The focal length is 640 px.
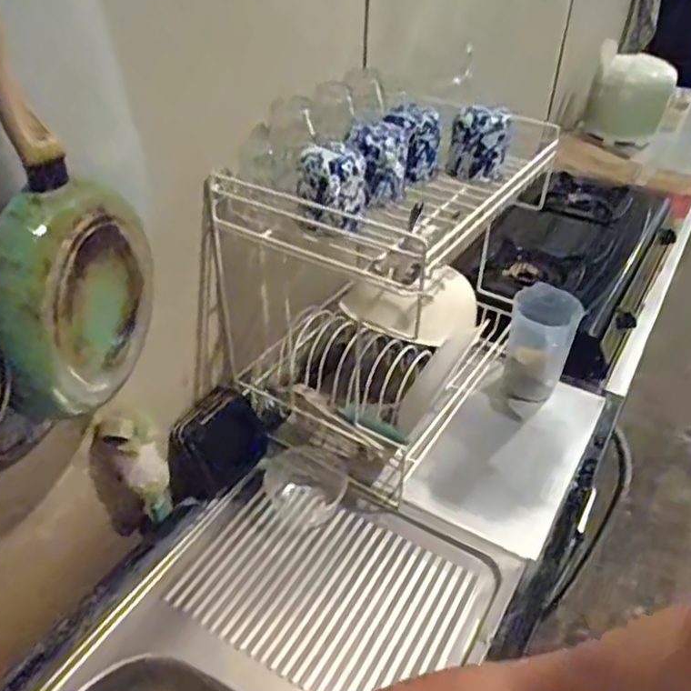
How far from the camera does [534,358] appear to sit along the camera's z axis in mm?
1016

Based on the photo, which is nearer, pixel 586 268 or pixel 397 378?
pixel 397 378

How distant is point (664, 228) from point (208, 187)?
50.95 inches

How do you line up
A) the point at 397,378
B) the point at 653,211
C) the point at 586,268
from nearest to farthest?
the point at 397,378 → the point at 586,268 → the point at 653,211

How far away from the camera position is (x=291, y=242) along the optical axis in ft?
2.574

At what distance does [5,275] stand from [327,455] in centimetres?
56.5

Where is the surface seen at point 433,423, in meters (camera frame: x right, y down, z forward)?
(0.144, 0.127, 1.048)

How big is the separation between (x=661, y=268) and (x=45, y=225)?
1.331 meters

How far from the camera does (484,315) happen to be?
116.2 centimetres

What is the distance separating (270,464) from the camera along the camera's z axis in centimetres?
94.9

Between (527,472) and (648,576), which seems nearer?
(527,472)

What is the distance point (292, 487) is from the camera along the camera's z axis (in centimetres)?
92.4

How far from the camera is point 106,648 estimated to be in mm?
742

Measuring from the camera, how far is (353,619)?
34.02 inches

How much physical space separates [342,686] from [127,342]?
1.780ft

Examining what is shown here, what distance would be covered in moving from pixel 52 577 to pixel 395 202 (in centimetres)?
63.2

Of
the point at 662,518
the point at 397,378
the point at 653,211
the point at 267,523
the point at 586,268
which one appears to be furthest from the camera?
the point at 662,518

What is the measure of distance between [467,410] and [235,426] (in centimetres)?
37.0

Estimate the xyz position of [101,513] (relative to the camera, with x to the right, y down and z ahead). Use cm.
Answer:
(-31.7, 21.8, 83.6)

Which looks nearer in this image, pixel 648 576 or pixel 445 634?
pixel 445 634

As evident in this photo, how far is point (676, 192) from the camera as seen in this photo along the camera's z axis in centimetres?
212.4

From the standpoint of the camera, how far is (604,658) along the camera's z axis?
15.25 inches

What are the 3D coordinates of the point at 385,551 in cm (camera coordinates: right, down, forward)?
(5.6, 28.3, 87.9)
